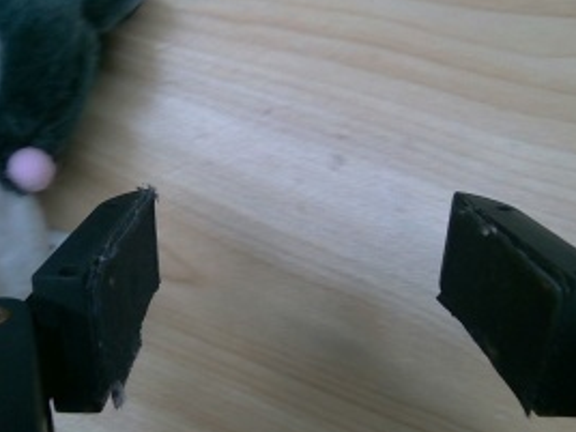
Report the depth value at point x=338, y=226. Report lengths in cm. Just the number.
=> 13.4
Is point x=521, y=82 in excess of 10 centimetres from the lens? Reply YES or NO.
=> YES.
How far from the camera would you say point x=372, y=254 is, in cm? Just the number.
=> 13.2
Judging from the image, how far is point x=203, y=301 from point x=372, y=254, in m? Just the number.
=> 0.049
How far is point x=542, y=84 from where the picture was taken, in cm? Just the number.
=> 15.3
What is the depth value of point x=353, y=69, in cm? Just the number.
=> 14.9
